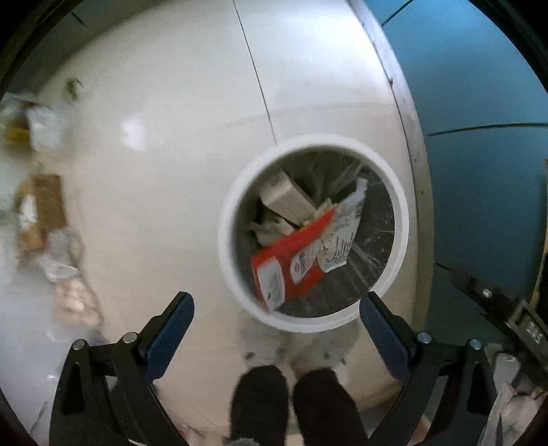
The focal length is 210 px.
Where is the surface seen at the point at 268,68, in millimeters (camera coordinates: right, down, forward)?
(-8, -303, 302)

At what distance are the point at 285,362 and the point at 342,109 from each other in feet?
1.823

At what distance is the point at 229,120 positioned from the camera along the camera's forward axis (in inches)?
12.67

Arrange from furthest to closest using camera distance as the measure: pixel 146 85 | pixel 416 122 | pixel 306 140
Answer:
pixel 416 122 > pixel 146 85 > pixel 306 140

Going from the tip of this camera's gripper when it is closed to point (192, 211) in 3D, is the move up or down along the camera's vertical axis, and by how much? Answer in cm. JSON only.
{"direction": "up", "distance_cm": 7.1}

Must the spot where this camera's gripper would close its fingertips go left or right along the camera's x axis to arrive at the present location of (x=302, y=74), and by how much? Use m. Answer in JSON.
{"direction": "right", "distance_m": 0.055}

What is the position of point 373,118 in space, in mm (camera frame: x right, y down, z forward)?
(205, -233, 349)

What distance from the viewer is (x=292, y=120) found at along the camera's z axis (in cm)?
32.8

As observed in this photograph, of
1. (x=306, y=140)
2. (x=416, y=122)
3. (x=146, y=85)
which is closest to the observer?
(x=306, y=140)

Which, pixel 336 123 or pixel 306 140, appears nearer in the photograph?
pixel 306 140

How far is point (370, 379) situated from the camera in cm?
48.4

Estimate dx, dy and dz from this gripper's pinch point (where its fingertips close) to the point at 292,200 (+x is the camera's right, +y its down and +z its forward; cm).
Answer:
(2.5, -7.6, 13.5)

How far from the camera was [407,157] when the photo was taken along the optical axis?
14.60 inches

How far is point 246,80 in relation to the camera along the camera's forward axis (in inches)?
12.16

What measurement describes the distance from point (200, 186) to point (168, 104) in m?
0.174

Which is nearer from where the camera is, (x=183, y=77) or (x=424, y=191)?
(x=183, y=77)

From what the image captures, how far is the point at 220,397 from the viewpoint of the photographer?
43.2 centimetres

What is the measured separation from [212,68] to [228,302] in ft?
1.486

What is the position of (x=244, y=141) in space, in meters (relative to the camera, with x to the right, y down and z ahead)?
(-0.049, -0.156, 0.333)

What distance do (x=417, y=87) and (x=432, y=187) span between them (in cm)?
23.8

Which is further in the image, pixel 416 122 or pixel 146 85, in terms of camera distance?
pixel 416 122

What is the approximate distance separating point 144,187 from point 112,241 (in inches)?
5.09

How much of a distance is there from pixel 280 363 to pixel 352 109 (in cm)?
57.3

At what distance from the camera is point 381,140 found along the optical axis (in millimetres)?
359

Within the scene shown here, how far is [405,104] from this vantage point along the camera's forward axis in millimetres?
339

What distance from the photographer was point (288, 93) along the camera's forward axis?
0.318 metres

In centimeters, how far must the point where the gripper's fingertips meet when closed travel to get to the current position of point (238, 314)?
29.7
